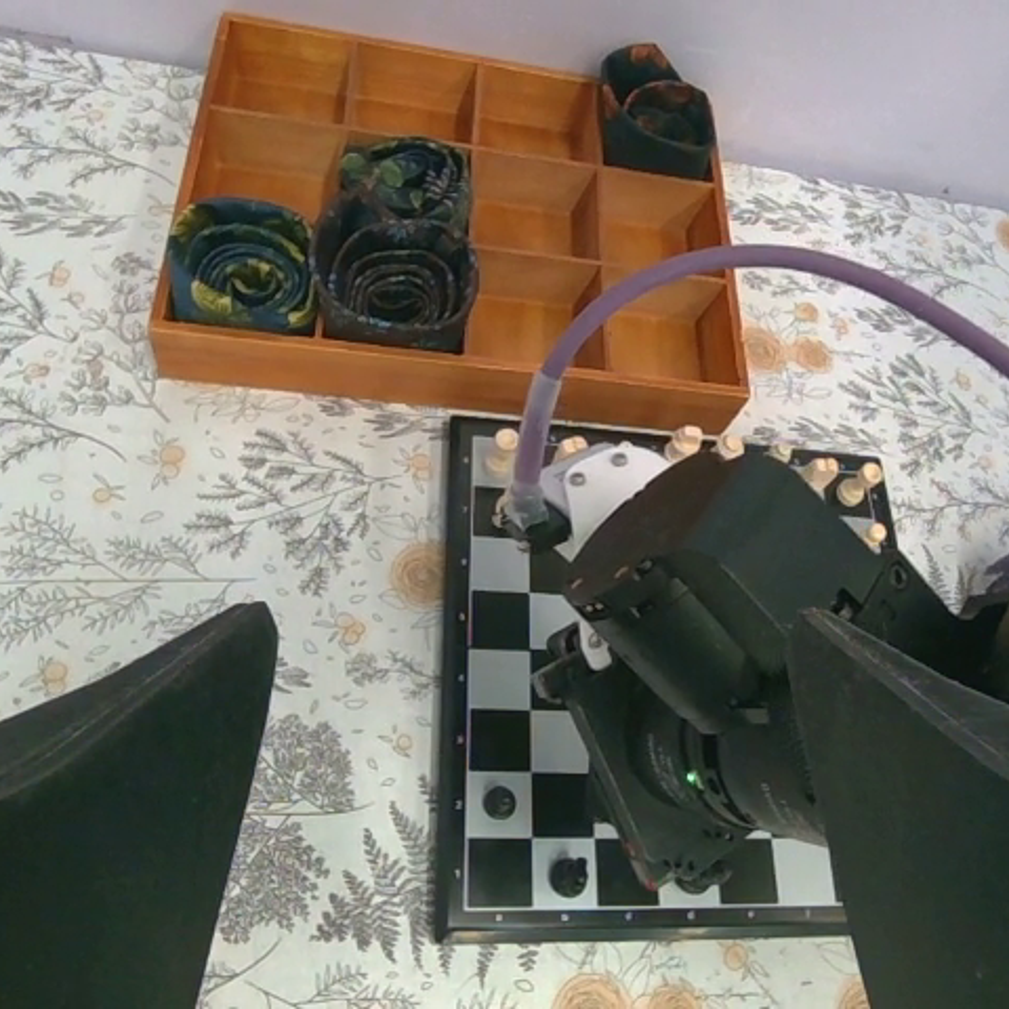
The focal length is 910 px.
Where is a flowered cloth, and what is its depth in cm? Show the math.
Position in the image: (238, 240)
Edges: (171, 265), (307, 265)
Size in pixels = 307 - 171 = 136 px
True size ≈ 7.4 cm
Depth = focal length · true size / size in pixels = 910 · 7.4 / 136 = 49.5 cm
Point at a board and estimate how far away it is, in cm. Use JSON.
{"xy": [509, 745], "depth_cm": 45.8}
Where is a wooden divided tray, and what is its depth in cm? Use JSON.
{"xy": [312, 89], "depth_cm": 63.0}
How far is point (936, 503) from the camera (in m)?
0.605
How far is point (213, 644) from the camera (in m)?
0.122
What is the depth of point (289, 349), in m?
0.497
